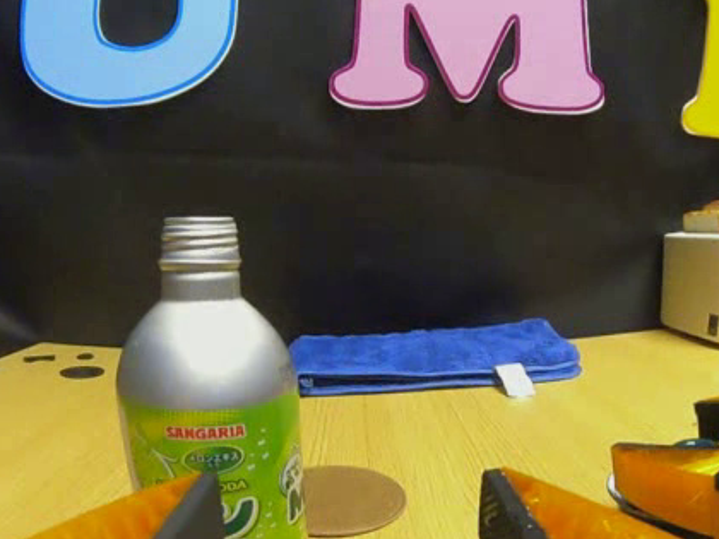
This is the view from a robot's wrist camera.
How far from the camera would you say point (120, 510) is, in mm? Roughly is fine. Return JSON.
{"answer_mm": 119}

Tell me the distance from the viewpoint to the round brown coaster. In mm, please. Roughly is fine. Return JSON.
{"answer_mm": 340}

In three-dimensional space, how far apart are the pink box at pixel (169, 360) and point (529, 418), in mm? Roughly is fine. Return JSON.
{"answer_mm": null}

At what distance from the camera does point (464, 351) appear, in mm? Roughly is fine. Return JSON.
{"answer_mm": 665}

